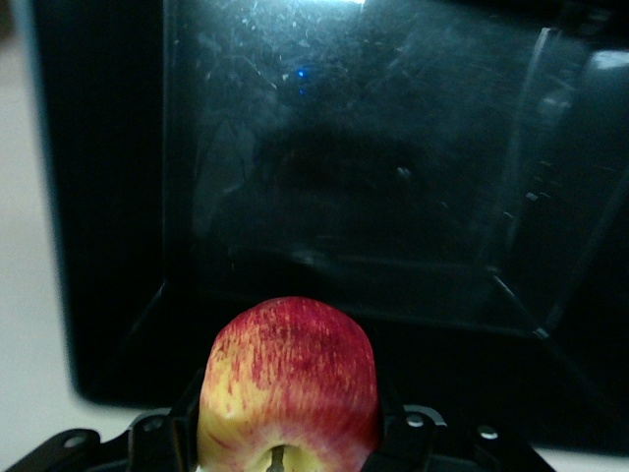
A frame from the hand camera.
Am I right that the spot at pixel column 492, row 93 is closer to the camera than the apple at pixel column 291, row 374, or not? No.
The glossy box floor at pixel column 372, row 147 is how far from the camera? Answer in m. 0.232 m.
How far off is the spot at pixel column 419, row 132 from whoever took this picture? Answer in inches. 9.0 in.
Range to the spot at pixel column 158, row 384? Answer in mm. 207 mm.
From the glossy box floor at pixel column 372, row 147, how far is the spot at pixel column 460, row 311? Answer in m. 0.143 m.
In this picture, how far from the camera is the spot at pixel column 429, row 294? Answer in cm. 27.9 cm.
